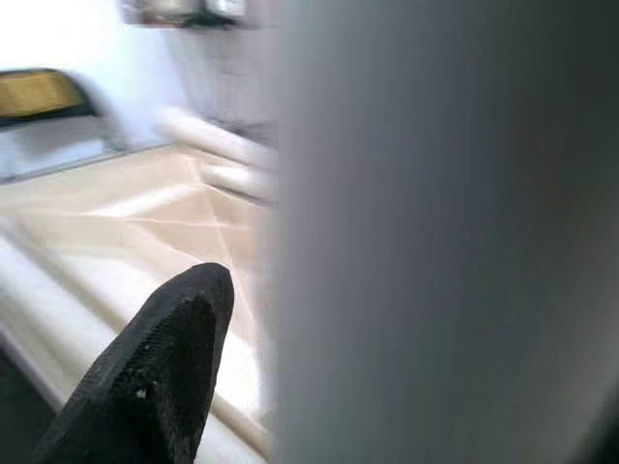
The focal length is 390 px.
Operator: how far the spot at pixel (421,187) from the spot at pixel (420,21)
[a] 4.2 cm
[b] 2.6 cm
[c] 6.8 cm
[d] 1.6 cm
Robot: b
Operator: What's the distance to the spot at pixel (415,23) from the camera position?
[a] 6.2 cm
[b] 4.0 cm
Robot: a
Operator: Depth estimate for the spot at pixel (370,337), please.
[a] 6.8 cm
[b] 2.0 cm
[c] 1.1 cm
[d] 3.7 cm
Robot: a
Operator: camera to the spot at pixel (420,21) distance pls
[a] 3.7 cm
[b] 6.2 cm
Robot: b
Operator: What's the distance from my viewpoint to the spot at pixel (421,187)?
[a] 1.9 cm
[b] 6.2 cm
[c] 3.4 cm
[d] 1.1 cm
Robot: b
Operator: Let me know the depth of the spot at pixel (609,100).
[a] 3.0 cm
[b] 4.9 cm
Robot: b
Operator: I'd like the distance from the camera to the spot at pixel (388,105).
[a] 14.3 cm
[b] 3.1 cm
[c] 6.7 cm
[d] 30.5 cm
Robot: c
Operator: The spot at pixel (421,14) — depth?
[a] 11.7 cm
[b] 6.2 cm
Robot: b
